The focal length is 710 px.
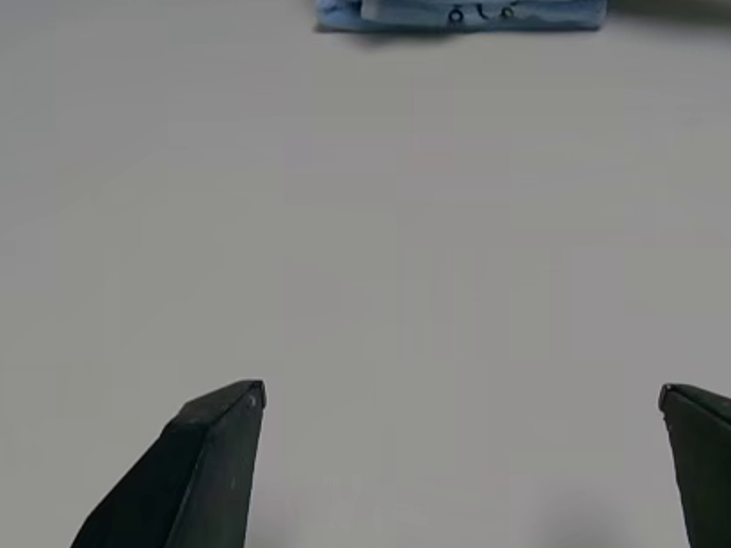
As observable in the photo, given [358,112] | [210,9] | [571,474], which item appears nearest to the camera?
[571,474]

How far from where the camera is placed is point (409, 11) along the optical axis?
45.0 centimetres

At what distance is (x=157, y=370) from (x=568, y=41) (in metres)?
0.33

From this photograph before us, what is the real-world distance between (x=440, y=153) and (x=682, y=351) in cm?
16.1

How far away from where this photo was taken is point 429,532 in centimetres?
17.9

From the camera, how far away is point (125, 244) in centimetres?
31.1

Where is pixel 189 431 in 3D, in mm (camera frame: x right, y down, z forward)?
(-24, 21, 95)

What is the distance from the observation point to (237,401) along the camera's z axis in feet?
0.35

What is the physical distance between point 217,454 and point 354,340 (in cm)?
14.4

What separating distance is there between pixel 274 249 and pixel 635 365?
14.9 cm

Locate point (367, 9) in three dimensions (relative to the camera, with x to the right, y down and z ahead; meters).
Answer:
(0.002, -0.165, 0.457)

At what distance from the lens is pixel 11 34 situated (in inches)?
22.58

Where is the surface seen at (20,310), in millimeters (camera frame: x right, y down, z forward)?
(-136, 15, 281)

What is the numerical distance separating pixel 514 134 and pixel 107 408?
229mm

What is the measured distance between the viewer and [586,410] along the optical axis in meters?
0.21

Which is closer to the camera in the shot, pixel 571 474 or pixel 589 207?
pixel 571 474

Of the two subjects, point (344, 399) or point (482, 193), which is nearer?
point (344, 399)

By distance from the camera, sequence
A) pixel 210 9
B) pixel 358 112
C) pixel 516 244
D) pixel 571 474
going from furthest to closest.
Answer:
pixel 210 9
pixel 358 112
pixel 516 244
pixel 571 474

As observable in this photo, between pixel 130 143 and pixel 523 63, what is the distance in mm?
229

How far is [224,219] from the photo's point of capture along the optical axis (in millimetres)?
316

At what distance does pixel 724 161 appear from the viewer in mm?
311

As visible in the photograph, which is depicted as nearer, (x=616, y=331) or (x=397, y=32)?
(x=616, y=331)

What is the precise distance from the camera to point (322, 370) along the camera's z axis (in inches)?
9.06
